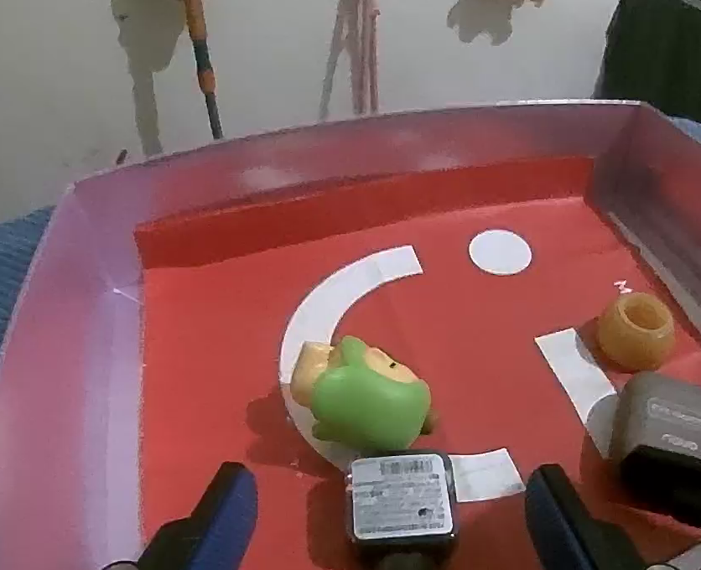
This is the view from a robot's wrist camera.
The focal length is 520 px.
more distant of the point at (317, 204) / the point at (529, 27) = The point at (529, 27)
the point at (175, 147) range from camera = 46.1 in
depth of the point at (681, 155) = 9.4 in
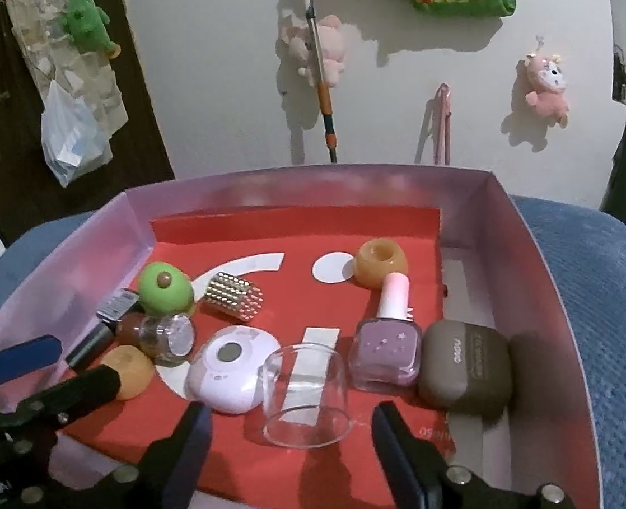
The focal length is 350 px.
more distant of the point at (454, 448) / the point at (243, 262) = The point at (243, 262)
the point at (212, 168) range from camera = 52.5 in
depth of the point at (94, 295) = 9.8 in
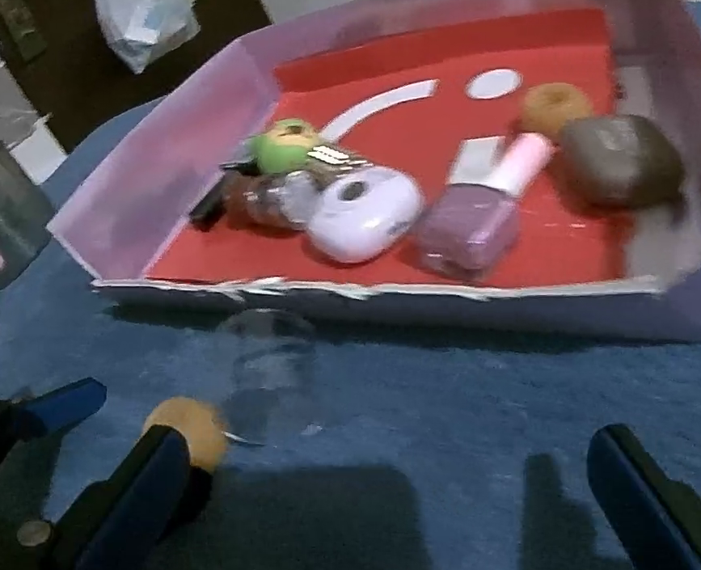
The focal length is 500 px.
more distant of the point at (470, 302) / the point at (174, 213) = The point at (174, 213)
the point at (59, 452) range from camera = 8.7 in
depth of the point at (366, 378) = 7.1 in
